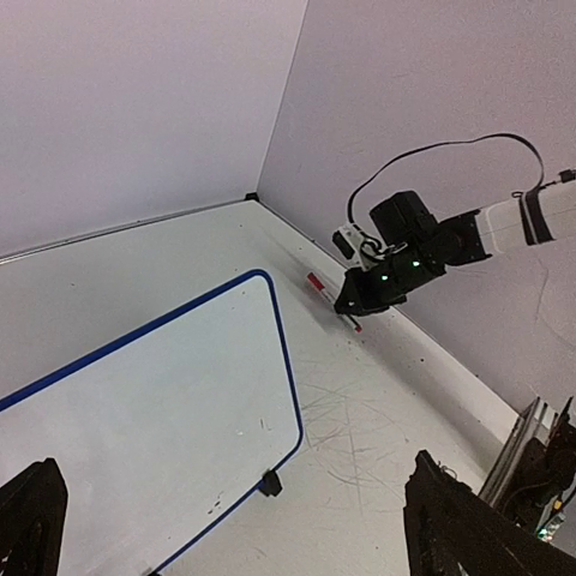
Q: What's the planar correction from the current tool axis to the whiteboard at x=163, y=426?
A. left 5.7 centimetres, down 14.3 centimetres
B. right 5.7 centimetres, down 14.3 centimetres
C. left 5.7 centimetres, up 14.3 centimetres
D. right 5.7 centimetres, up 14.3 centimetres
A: A
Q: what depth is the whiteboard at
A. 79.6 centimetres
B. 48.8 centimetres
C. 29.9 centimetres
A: C
